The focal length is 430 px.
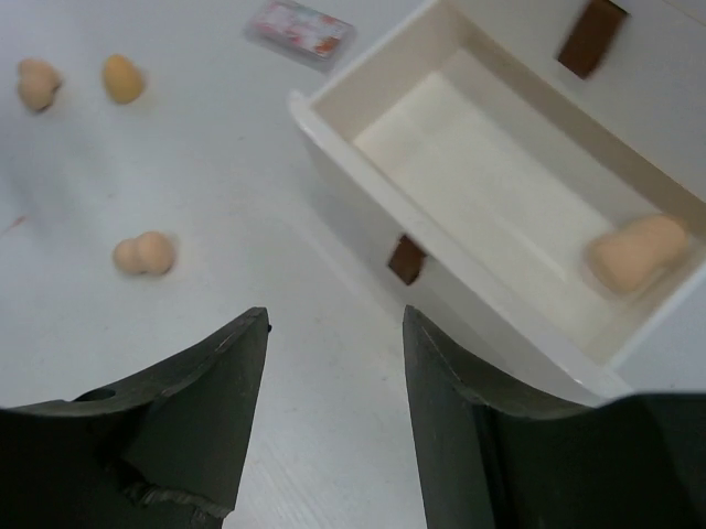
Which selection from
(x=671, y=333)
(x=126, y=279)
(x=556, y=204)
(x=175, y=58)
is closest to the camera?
(x=556, y=204)

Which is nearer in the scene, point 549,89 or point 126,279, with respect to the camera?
point 549,89

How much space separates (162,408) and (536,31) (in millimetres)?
272

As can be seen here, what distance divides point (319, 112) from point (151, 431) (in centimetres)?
26.6

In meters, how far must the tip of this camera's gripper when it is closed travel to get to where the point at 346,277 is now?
0.247

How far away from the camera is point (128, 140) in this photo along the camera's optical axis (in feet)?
1.562

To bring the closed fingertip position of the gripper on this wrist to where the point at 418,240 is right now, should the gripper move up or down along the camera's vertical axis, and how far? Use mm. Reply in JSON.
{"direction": "up", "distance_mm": 34}

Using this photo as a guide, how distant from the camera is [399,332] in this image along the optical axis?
1.227 feet

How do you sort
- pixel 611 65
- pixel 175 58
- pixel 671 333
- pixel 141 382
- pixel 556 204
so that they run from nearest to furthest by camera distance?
pixel 141 382 < pixel 611 65 < pixel 556 204 < pixel 671 333 < pixel 175 58

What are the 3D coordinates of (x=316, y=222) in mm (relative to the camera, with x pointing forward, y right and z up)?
(417, -36, 47)

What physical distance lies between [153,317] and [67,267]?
4.55 inches

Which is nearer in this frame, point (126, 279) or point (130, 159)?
point (126, 279)

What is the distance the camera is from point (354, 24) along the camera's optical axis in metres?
0.493

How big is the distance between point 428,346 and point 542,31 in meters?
0.222

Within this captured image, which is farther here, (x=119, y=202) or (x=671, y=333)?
(x=119, y=202)

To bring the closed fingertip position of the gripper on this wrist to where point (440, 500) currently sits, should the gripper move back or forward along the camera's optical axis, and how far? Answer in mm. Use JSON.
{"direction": "back", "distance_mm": 60}

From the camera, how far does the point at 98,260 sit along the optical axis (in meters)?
0.431

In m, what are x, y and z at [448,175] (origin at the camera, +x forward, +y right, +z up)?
(0.326, 0.072, 0.072)

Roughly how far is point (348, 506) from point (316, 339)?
5.29 inches

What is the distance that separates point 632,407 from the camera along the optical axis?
0.034 metres

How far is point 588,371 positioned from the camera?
21.1 centimetres

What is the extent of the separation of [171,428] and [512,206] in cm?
29.0

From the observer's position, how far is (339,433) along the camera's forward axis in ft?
1.157

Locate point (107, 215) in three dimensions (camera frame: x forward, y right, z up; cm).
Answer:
(44.7, -25.6, 5.8)

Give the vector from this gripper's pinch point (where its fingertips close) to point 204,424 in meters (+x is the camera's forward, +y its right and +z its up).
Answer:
(-0.063, -0.024, -0.014)

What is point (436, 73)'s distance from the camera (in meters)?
0.353

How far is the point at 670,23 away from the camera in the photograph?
18.5 cm
